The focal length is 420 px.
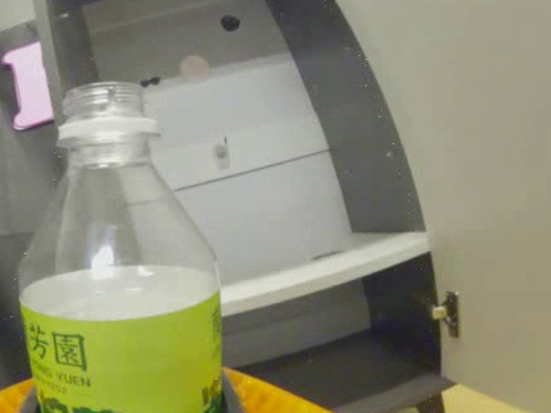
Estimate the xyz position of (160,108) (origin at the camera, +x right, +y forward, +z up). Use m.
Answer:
(-0.194, 0.669, 0.194)

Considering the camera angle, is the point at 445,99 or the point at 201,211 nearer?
the point at 445,99

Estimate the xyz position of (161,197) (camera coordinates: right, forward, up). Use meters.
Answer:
(-0.031, 0.110, 0.003)

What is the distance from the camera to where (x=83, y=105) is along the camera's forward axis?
10.0cm

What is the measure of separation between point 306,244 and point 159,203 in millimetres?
612

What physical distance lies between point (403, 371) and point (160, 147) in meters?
0.553

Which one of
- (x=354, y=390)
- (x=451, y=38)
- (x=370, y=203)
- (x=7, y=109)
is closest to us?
(x=451, y=38)

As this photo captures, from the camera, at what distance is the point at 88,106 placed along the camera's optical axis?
0.328 ft

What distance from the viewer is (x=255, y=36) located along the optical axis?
722 mm

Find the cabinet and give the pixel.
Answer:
(219,120)

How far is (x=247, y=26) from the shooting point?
2.368 ft

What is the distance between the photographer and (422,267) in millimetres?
487

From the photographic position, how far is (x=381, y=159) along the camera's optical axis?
0.541 metres

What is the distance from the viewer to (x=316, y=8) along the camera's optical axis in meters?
0.541

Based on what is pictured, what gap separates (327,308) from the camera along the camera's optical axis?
0.702 m

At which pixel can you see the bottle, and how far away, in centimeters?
[123,336], 9.0 centimeters

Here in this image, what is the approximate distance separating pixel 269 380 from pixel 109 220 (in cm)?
57.4

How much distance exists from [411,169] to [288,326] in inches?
14.68
